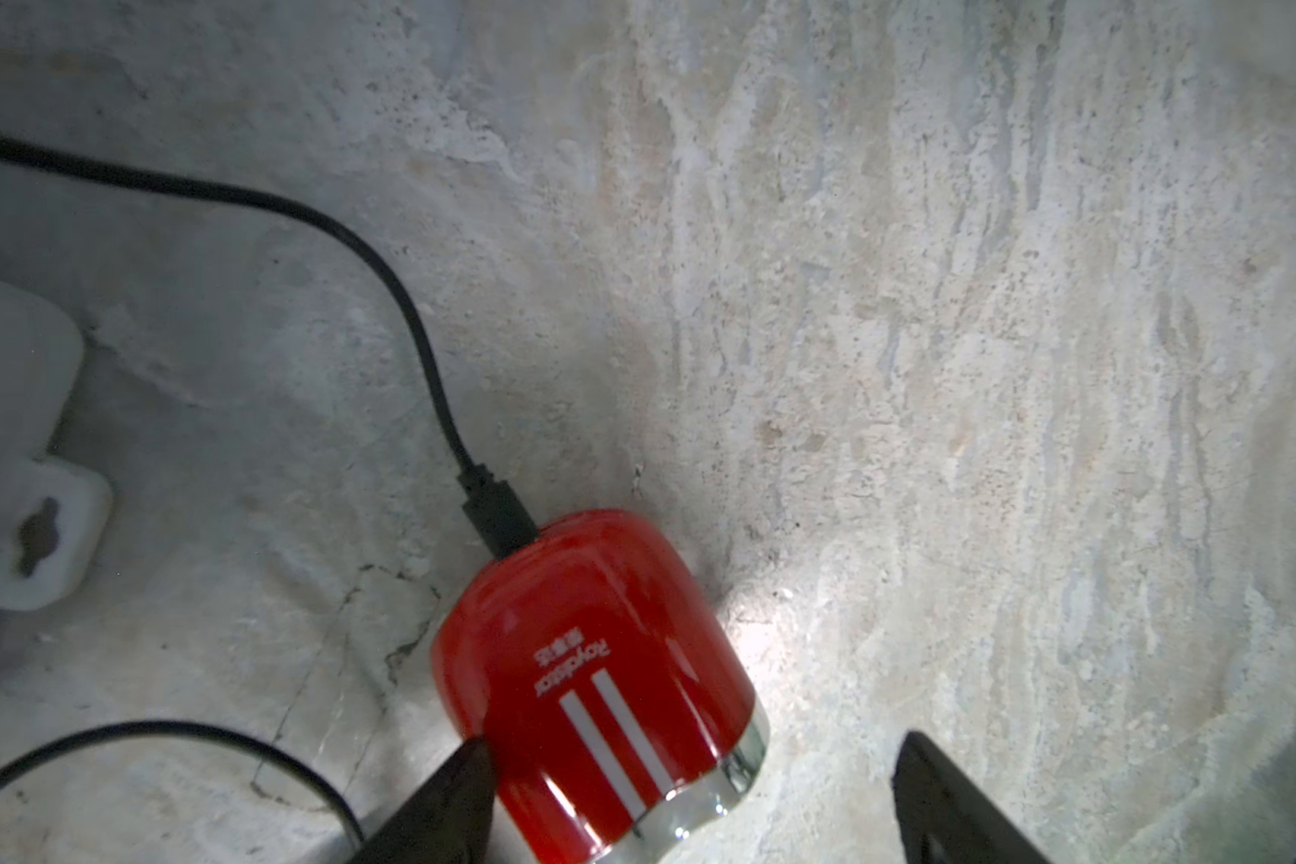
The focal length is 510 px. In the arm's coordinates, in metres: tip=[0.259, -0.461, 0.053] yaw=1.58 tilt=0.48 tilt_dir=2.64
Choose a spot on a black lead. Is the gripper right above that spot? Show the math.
Black lead: at (418, 328)
Spot straight below the gripper: (693, 744)
Error right in the image ≈ -0.054 m
Error up in the image ≈ 0.078 m
Image right, in the arm's axes = (cos(yaw), sin(yaw)) = (cos(1.58), sin(1.58)) = (-0.009, 1.000)
Image up, in the arm's axes = (-sin(yaw), cos(yaw)) = (-1.000, -0.009)
Move = error right · image right + error up · image up = -0.054 · (-0.009, 1.000) + 0.078 · (-1.000, -0.009) = (-0.078, -0.055) m
New position = tip + move = (0.259, -0.461) + (-0.078, -0.055) = (0.181, -0.516) m
Length of the move = √((-0.078)² + (-0.055)²) = 0.095 m
Lined up (within 0.02 m)? 0.095 ≥ 0.02, so no
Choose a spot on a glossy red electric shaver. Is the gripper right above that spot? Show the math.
Glossy red electric shaver: at (598, 691)
Spot straight below the gripper: (693, 744)
Error right in the image ≈ -0.018 m
Error up in the image ≈ 0.010 m
Image right, in the arm's axes = (cos(yaw), sin(yaw)) = (cos(1.58), sin(1.58)) = (-0.009, 1.000)
Image up, in the arm's axes = (-sin(yaw), cos(yaw)) = (-1.000, -0.009)
Move = error right · image right + error up · image up = -0.018 · (-0.009, 1.000) + 0.010 · (-1.000, -0.009) = (-0.010, -0.018) m
New position = tip + move = (0.259, -0.461) + (-0.010, -0.018) = (0.249, -0.479) m
Length of the move = √((-0.010)² + (-0.018)²) = 0.021 m
Lined up (within 0.02 m)? 0.021 ≥ 0.02, so no
